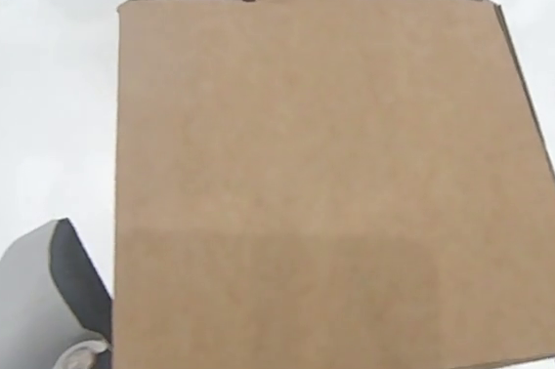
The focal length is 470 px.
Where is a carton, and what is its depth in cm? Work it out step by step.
Location: (339, 204)
Endpoints: (116, 187), (534, 119)
Apparent size = √((534 - 116)² + (187 - 119)²) = 423 px
True size ≈ 8.2 cm
Distance = focal length · true size / apparent size = 470 · 8.2 / 423 = 9.1 cm
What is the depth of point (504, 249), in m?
0.085
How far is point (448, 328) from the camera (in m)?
0.079
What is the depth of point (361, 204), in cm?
8.4
